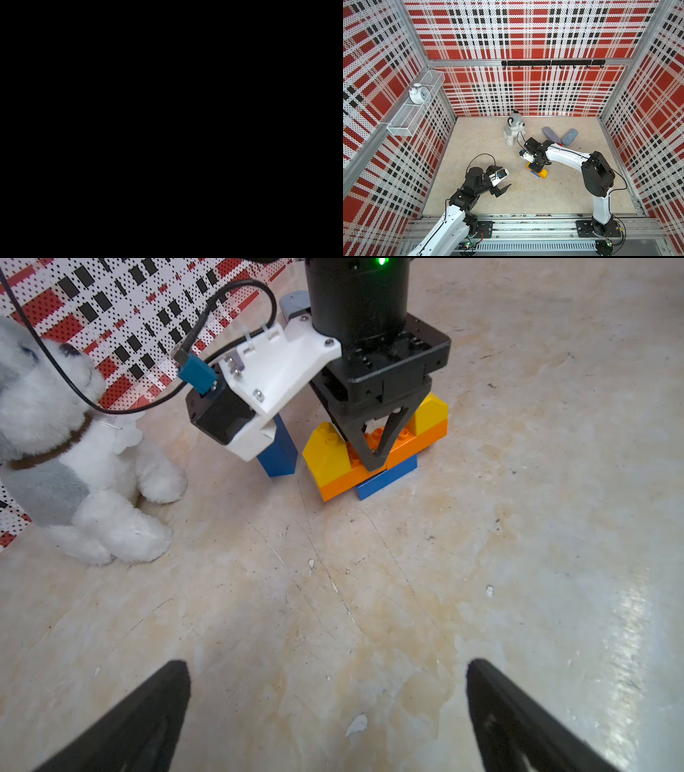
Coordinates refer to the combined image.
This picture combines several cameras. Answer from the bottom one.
Say whether the arm needs to shift left or right to align with the loose blue brick seen at (x=277, y=452).
Answer:
left
What translation, sideways and vertical only, points the jaws at the orange crossbar seen at (x=353, y=473)? [cm]
Answer:
right: 2.5; up: 0.1
Could you estimate how far the yellow brick seen at (x=325, y=452) is from the fingertips of the gripper? [cm]
Answer:
17.2
How far off are the gripper fingertips from the blue base brick seen at (x=387, y=476)? [cm]
Answer:
20.4
What's the image-vertical offset of the loose blue brick seen at (x=277, y=452) from the gripper's line in the wrist camera? [cm]
Answer:
up: 0.1
Estimate the camera's range to the loose blue brick seen at (x=277, y=452). [cm]
Answer:
30.6
